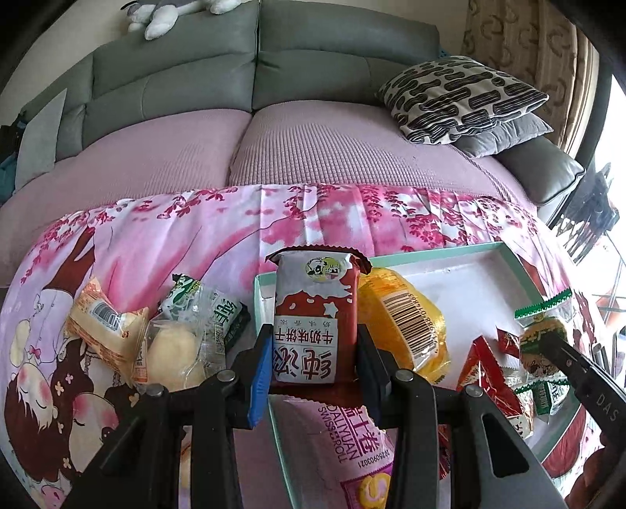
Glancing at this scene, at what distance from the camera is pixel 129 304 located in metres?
0.176

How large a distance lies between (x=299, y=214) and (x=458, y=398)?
237mm

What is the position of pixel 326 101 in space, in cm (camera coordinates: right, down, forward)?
(4.6, -54.3, 64.1)

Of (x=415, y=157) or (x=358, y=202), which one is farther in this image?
(x=415, y=157)

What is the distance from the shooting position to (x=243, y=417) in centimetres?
6.5

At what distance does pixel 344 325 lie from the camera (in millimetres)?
104

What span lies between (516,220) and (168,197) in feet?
1.885

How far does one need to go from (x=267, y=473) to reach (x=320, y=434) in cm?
5.8

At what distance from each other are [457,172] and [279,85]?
0.642 metres

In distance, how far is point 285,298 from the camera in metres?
0.111

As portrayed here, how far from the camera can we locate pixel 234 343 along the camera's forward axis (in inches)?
6.61

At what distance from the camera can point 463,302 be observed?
0.668 ft

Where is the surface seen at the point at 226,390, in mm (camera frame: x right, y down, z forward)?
(-29, 41, 71)

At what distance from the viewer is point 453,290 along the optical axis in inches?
8.30

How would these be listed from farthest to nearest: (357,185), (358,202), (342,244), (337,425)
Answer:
(357,185) → (358,202) → (342,244) → (337,425)

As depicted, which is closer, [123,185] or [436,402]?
[436,402]

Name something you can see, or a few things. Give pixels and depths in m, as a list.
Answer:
- milk biscuit pack (316, 319): 0.106 m

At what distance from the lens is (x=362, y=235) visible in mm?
246
